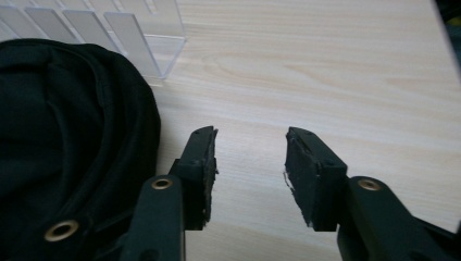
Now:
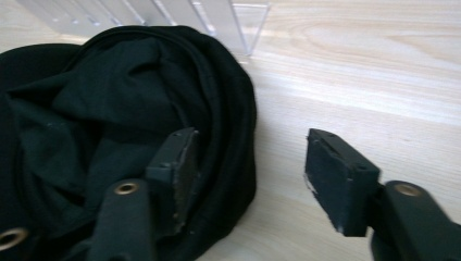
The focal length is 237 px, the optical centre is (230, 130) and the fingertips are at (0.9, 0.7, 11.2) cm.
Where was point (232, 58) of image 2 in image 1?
[134, 70]
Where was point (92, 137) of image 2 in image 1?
out of view
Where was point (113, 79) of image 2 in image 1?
out of view
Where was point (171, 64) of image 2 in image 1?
[61, 70]
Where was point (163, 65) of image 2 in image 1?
[51, 70]
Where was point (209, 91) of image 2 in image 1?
[103, 100]
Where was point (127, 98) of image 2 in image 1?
out of view
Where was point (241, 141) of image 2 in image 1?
[131, 144]
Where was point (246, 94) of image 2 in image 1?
[142, 100]
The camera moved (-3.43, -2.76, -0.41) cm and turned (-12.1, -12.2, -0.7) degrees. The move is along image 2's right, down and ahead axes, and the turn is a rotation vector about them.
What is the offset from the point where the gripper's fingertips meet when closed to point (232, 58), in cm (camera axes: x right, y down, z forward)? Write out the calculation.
In image 1: (134, 70)
Lens distortion: small
With the camera's turn undone = (134, 70) rotated by (12.1, 12.2, 0.7) degrees = (185, 18)
Parallax in x = 185 − 232 = -47 px
Pixels from centre = 185 − 230 = -45 px
Depth = (focal length × move right − pixels from centre × move ahead) ÷ parallax = (237 × (-3.43) − (-45) × (-0.41)) ÷ (-47) = (-812.91 − 18.45) ÷ (-47) = -831.36 ÷ (-47) = 17.7 cm
Right of the camera = (x − centre x) × depth ÷ focal length = (232 − 230) × 17.7 ÷ 237 = 0.1 cm
Down from the camera = (y − centre y) × depth ÷ focal length = (58 − 130) × 17.7 ÷ 237 = -5.4 cm
From the fingertips = (right, down, depth) − fingertips = (0.1, -5.4, 17.7) − (0.9, 0.7, 11.2) = (-0.8, -6.1, 6.5) cm
If I closed now, would that point be between the fingertips? no
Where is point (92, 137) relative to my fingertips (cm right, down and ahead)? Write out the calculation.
In image 1: out of view, so can't triangulate
Estimated depth ≈ 18.9 cm
Right of the camera = (x − centre x) × depth ÷ focal length = (92 − 230) × 18.9 ÷ 237 = -11.0 cm
Down from the camera = (y − centre y) × depth ÷ focal length = (137 − 130) × 18.9 ÷ 237 = 0.6 cm
From the fingertips = (right, down, depth) − fingertips = (-11.0, 0.6, 18.9) − (0.9, 0.7, 11.2) = (-11.9, -0.1, 7.7) cm
If I closed now, would that point be between the fingertips? no
